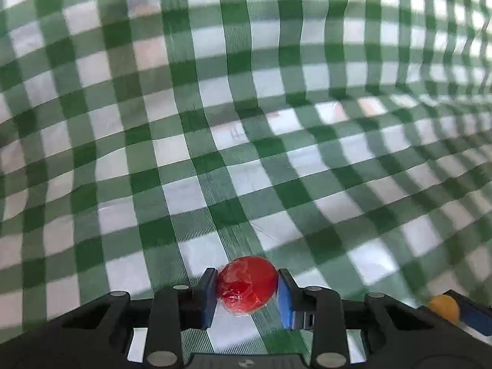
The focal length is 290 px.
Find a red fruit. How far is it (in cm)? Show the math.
Location: (249, 279)
Edge pixels: (221, 301), (273, 266)
Size in the image = √((273 − 221)² + (301 − 266)²) = 63 px
True size ≈ 3.0 cm
Depth = focal length × true size ÷ size in the image = 290 × 3.0 ÷ 63 = 13.8 cm
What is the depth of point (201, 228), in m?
0.23
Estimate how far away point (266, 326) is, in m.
0.19
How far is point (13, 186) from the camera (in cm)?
24.2
